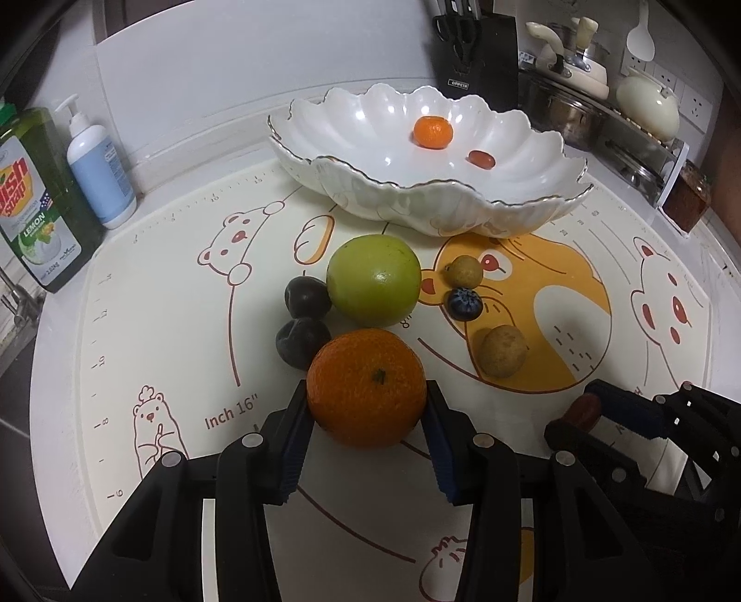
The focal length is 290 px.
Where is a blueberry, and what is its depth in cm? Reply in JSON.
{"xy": [464, 304], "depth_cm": 15.4}
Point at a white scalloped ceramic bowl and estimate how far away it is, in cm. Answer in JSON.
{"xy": [348, 147], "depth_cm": 27.0}
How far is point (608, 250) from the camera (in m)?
0.210
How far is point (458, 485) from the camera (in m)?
0.064
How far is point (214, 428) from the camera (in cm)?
12.6
